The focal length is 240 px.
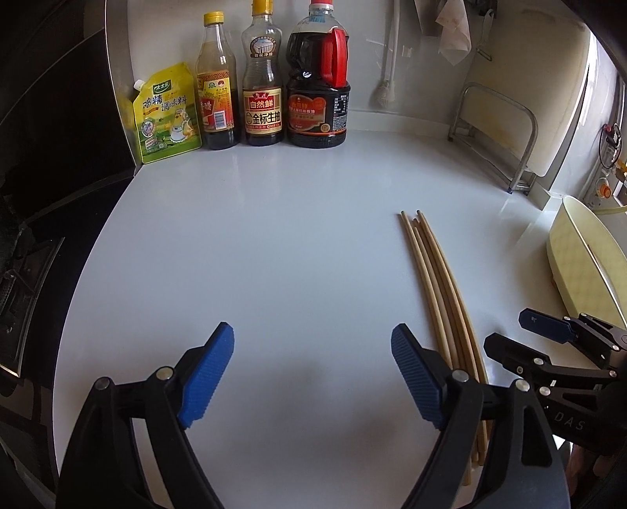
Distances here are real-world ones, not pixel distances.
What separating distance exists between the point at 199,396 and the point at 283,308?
0.108 metres

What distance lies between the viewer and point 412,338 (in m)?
0.100

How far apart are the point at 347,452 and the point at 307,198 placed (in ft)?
0.799

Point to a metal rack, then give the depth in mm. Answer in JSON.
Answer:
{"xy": [498, 129], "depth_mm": 308}

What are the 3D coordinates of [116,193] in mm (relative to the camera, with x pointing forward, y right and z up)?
(284, -320, 113)

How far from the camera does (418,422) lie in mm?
121

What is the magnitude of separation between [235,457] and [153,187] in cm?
34.8

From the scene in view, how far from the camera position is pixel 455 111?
40.5 cm

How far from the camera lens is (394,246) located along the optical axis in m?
0.221

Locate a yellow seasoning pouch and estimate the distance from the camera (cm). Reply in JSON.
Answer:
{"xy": [165, 114], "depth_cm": 30.4}

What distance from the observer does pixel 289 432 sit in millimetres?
120

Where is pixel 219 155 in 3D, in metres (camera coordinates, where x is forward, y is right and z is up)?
(0.341, -0.151, 0.173)

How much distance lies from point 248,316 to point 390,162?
307mm

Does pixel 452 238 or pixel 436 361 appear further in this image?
pixel 452 238

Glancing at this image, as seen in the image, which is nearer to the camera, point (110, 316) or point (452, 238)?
point (110, 316)

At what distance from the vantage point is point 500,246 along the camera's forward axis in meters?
0.231

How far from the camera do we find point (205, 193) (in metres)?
0.270

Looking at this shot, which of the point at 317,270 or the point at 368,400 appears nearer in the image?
the point at 368,400

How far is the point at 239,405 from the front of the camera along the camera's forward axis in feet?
0.423
